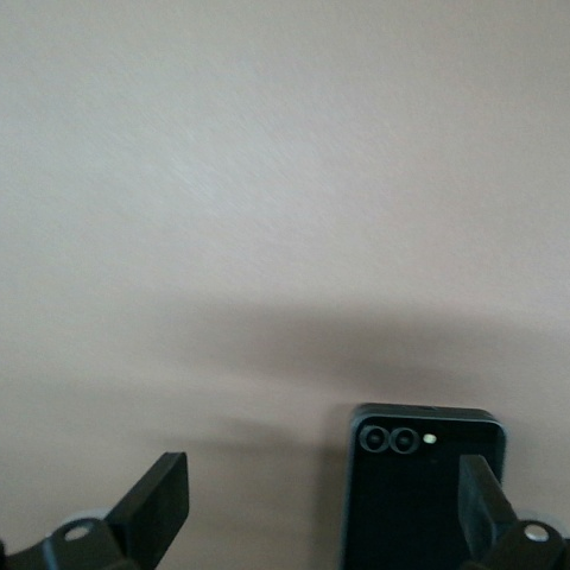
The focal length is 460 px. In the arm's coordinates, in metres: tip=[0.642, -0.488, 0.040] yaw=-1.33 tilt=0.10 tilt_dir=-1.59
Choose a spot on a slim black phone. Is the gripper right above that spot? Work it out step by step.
Slim black phone: at (401, 525)
Going straight down, the gripper lands at: (321, 414)
Gap right in the image ≈ 0.032 m
Gap up in the image ≈ -0.042 m
Image right, in the arm's axes = (cos(yaw), sin(yaw)) = (cos(-1.33), sin(-1.33)) = (0.238, -0.971)
Image up, in the arm's axes = (-sin(yaw), cos(yaw)) = (0.971, 0.238)
Move = gap right × image right + gap up × image up = 0.032 × (0.238, -0.971) + (-0.042) × (0.971, 0.238) = (-0.033, -0.041) m
New position = tip + move = (0.642, -0.488) + (-0.033, -0.041) = (0.609, -0.529) m
Length of the move = √((-0.033)² + (-0.041)²) = 0.053 m
Lined up (within 0.02 m)? 0.053 ≥ 0.02, so no
